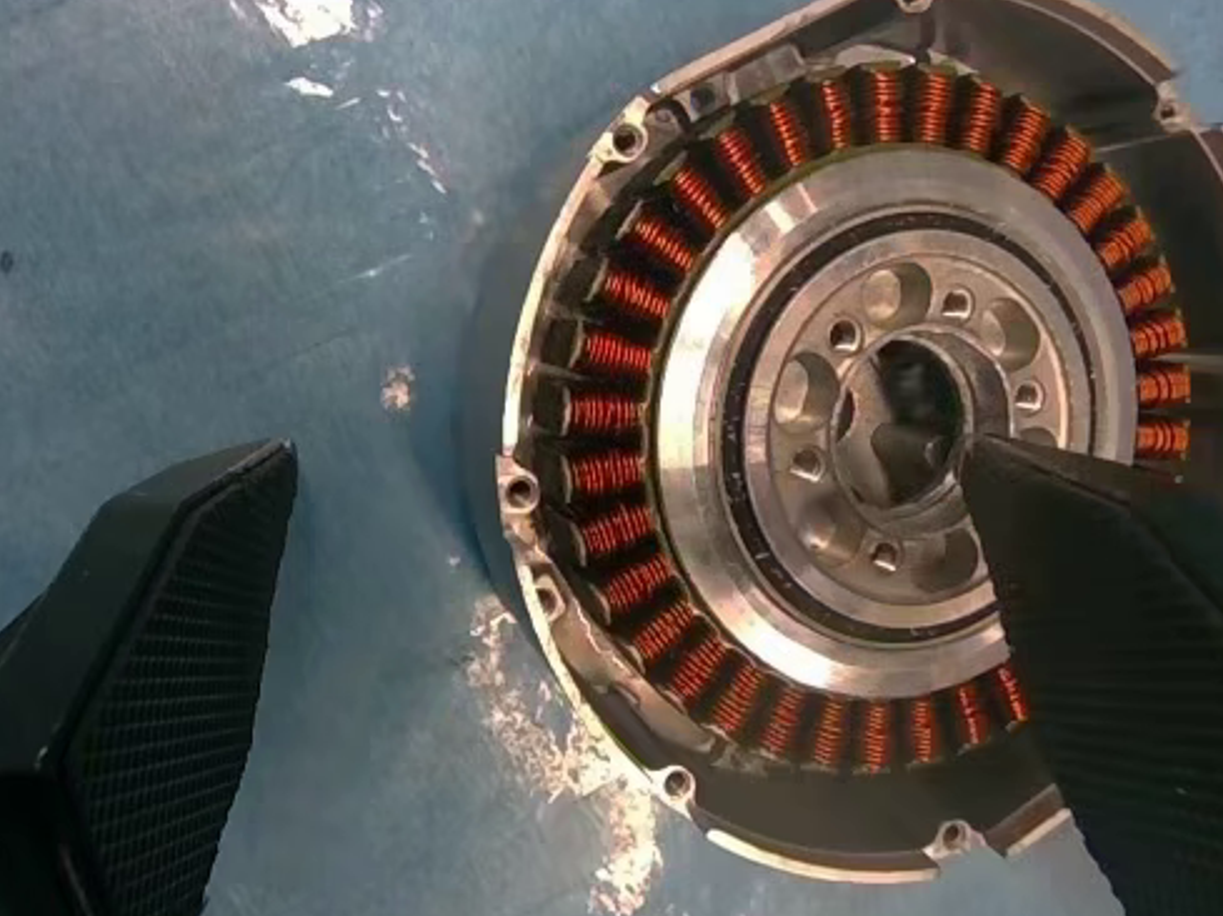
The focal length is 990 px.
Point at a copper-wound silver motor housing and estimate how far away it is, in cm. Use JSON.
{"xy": [934, 213], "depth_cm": 10.7}
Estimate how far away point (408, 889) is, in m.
0.119
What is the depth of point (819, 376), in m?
0.107
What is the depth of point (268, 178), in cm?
11.2
